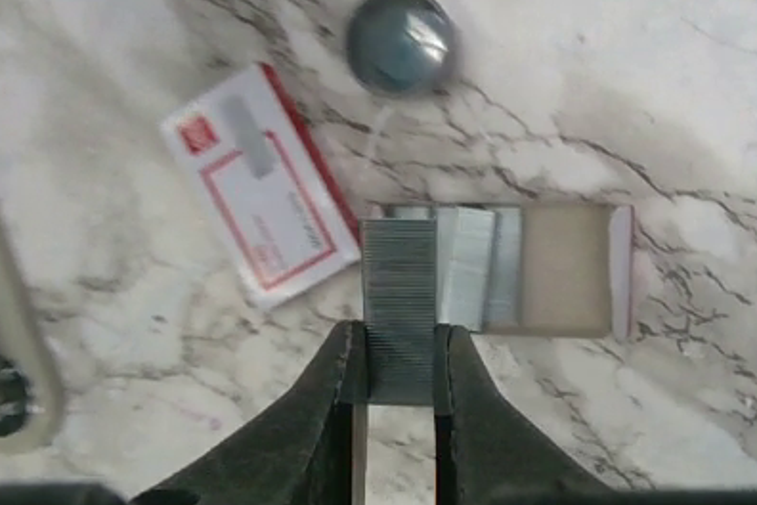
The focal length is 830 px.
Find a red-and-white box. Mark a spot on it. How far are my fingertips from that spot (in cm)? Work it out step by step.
Where the fingertips would meet: at (409, 342), depth ≈ 14.9 cm
Red-and-white box: at (239, 140), depth ≈ 25.5 cm
Forward = object depth - fingertip depth = 25.5 - 14.9 = 10.6 cm
Right of the fingertips ≈ -5.6 cm
Down from the fingertips ≈ -4.8 cm
Distance = √(forward² + right² + down²) = √(10.6² + (-5.6)² + (-4.8)²) = 12.9 cm
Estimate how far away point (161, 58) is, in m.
0.269
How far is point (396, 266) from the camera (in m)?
0.143
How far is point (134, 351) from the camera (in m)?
0.277
